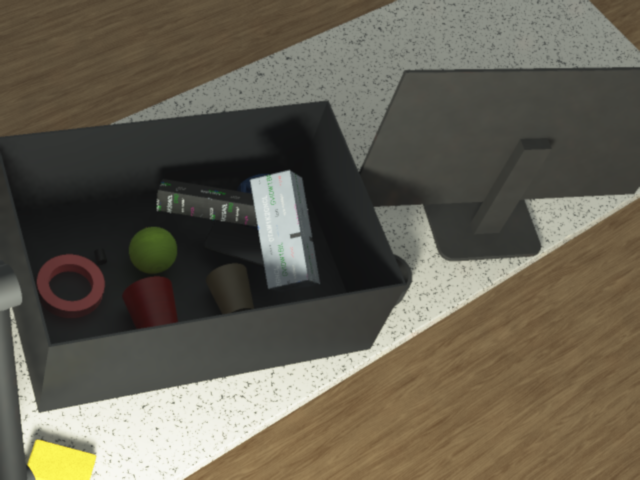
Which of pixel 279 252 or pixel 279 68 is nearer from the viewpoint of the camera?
pixel 279 252

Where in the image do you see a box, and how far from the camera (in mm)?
(285, 232), 2209 mm

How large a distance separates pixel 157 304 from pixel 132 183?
28.5 centimetres

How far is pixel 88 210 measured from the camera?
237.3 centimetres

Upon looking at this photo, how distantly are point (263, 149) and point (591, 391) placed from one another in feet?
4.786

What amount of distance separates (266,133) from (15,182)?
0.457 metres

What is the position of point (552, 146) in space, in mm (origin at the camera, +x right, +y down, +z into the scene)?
(426, -171, 2399)

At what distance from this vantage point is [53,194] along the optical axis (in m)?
2.329

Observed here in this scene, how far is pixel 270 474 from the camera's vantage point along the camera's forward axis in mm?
3123

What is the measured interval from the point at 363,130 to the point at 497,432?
1.061 metres

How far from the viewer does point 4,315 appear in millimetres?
1631

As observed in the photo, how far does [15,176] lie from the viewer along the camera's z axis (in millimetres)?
2247

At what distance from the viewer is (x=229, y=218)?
232.0cm

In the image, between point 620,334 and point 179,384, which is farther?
point 620,334

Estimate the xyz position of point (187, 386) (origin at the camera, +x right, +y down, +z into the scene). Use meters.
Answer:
(-0.225, 0.249, 2.225)

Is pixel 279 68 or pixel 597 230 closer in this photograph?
pixel 279 68

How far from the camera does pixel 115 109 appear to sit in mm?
3627

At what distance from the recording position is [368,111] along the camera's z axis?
268.0 centimetres
